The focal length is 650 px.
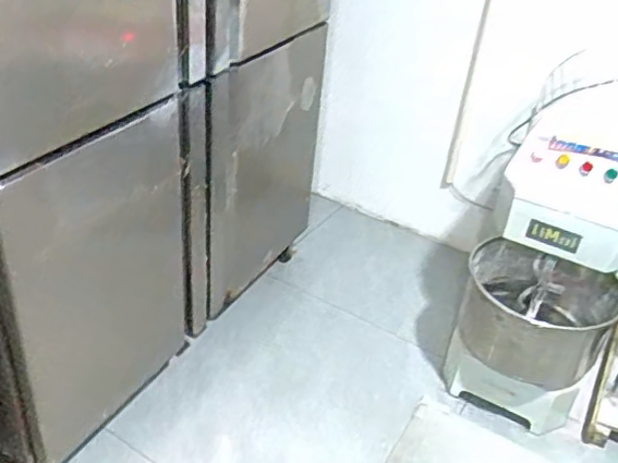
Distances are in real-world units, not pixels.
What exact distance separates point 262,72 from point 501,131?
71.5 cm

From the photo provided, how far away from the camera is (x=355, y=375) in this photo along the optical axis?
1798 mm

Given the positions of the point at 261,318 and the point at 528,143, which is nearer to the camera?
the point at 528,143

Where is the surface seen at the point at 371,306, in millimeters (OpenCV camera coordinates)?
(189, 230, 2017)

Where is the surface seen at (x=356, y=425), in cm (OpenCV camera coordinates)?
(11.7, 47.7, 161.7)

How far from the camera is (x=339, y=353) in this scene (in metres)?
1.878

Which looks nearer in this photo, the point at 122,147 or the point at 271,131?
the point at 122,147

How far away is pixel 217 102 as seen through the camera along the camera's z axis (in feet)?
4.808

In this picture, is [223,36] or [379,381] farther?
[379,381]

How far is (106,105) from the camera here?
2018mm

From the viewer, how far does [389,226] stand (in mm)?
2341

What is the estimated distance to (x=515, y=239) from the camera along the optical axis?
1.490m

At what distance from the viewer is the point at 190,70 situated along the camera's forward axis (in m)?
1.359

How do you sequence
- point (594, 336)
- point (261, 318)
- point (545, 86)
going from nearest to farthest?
point (545, 86) → point (594, 336) → point (261, 318)

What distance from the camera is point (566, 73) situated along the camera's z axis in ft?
4.792

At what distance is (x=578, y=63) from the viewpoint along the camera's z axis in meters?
1.463

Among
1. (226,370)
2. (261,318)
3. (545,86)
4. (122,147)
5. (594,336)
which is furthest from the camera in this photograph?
(261,318)

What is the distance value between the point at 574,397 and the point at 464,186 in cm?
69.4

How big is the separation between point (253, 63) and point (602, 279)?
0.953m

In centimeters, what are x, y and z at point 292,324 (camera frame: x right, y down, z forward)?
(-5.1, 28.1, 198.7)

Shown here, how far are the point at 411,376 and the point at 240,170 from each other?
0.721 metres

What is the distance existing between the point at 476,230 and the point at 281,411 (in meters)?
0.796

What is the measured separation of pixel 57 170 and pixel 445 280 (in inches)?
48.81
